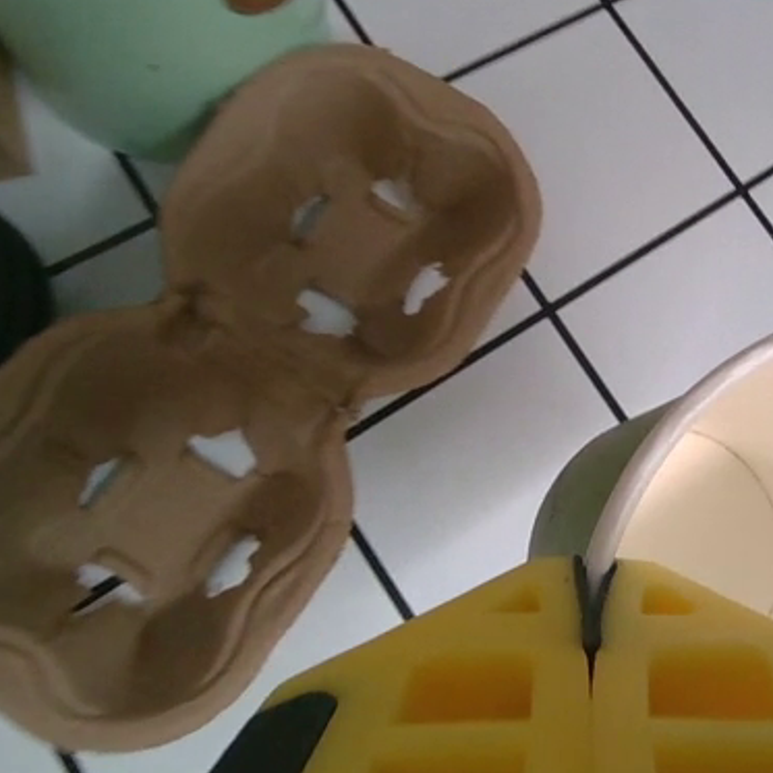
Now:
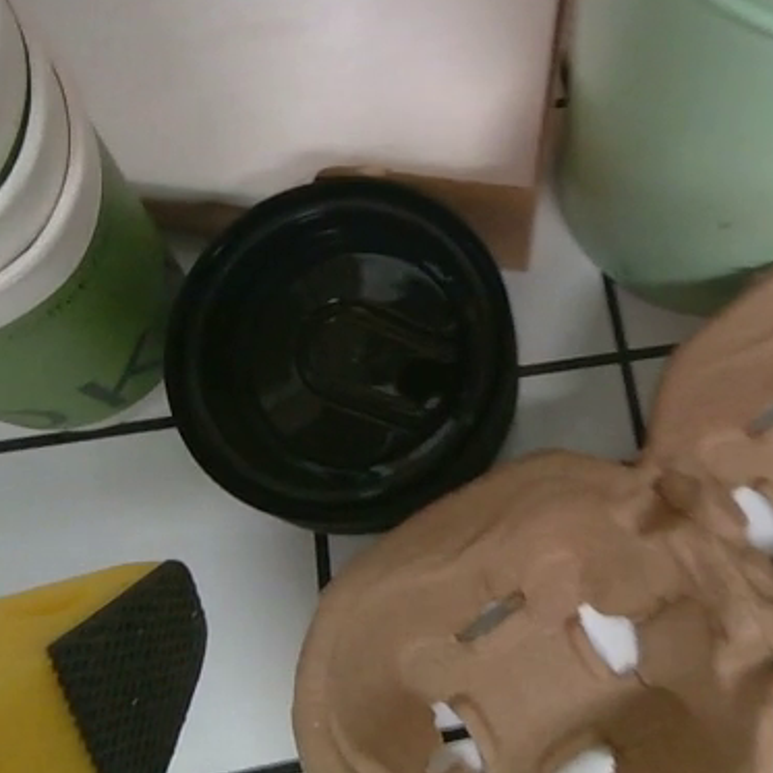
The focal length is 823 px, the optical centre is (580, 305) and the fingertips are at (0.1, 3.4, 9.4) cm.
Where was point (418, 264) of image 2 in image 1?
out of view
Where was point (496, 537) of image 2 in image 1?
[44, 408]
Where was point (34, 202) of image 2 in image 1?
out of view
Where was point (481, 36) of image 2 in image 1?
out of view
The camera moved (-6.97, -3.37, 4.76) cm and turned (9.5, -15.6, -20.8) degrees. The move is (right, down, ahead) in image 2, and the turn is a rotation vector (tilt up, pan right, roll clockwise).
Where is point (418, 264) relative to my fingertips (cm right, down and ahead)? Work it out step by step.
In image 1: out of view, so can't triangulate
Estimated depth ≈ 22.9 cm
Right of the camera = (x − centre x) × depth / focal length = (418 − 580) × 22.9 / 823 = -4.5 cm
Down from the camera = (y − centre y) × depth / focal length = (264 − 305) × 22.9 / 823 = -1.1 cm
From the fingertips = (right, down, depth) − fingertips = (-4.5, -1.1, 22.9) − (0.1, 3.4, 9.4) = (-4.6, -4.5, 13.5) cm
Between the fingers? no
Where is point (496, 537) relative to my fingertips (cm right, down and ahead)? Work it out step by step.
In image 1: (44, 408)
Lens distortion: small
Corrected for the turn = (44, 408) rotated by (-9.5, 15.6, 20.8) degrees = (288, 386)
Disparity in x = 288 − 496 = -208 px
Pixels from centre = 288 − 580 = -292 px
Depth = (focal length × move right − pixels from centre × move ahead) / disparity = (823 × (-6.97) − (-292) × 4.76) / (-208) = (-5736.31 − (-1389.92)) / (-208) = -4346.39 / (-208) = 20.9 cm
Right of the camera = (x − centre x) × depth / focal length = (496 − 580) × 20.9 / 823 = -2.1 cm
Down from the camera = (y − centre y) × depth / focal length = (537 − 305) × 20.9 / 823 = 5.9 cm
From the fingertips = (right, down, depth) − fingertips = (-2.1, 5.9, 20.9) − (0.1, 3.4, 9.4) = (-2.2, 2.5, 11.5) cm
Between the fingers? no
